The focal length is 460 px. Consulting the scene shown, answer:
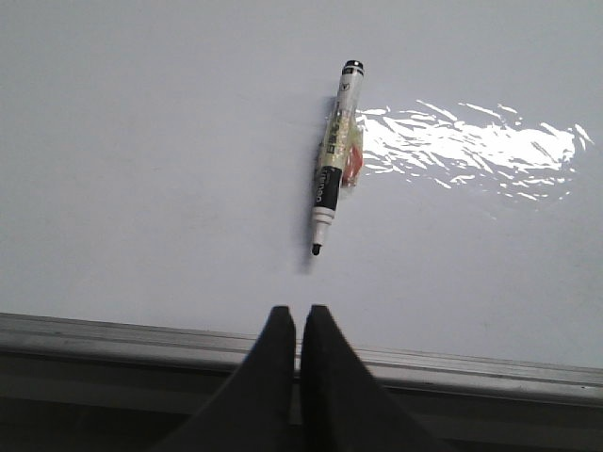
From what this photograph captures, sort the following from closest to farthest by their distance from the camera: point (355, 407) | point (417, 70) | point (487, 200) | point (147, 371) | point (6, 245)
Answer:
point (355, 407), point (147, 371), point (6, 245), point (487, 200), point (417, 70)

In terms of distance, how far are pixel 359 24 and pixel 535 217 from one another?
7.59 inches

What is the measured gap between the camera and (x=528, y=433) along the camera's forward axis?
0.908ft

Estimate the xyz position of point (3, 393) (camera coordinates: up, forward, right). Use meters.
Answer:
(-0.104, 0.262, -0.167)

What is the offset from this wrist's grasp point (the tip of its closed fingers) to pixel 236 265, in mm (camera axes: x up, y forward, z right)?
(-4, 178, -41)

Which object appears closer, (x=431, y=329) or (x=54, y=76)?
(x=431, y=329)

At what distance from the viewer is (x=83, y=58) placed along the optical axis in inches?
13.26

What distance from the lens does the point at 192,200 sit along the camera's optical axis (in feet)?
1.00

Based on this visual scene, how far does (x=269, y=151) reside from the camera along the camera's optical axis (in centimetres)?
32.2

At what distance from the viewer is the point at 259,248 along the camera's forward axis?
0.30 metres

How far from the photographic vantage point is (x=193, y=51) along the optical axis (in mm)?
345

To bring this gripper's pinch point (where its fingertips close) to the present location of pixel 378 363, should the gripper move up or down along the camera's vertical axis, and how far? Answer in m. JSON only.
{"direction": "down", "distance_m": 0.060}

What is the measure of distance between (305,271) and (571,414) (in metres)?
0.18

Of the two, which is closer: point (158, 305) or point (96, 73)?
point (158, 305)

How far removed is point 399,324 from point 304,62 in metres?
0.20

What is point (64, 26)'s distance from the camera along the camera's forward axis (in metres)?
0.34

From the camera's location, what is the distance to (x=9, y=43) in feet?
1.11

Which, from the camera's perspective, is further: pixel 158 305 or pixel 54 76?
pixel 54 76

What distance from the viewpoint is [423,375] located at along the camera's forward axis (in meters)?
0.28

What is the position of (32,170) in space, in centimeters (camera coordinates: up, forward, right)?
(2.4, 30.7, -17.6)

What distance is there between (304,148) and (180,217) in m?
0.10

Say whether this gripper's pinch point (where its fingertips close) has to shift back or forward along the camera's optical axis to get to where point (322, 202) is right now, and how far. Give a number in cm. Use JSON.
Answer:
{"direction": "forward", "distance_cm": 17.0}

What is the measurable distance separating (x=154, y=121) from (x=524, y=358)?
0.29 meters

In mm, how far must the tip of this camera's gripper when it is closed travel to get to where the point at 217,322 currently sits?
177

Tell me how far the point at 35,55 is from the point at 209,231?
0.604 ft

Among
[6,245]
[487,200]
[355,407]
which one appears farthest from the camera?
[487,200]

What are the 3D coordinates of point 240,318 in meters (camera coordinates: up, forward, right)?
(-0.068, 0.283, -0.037)
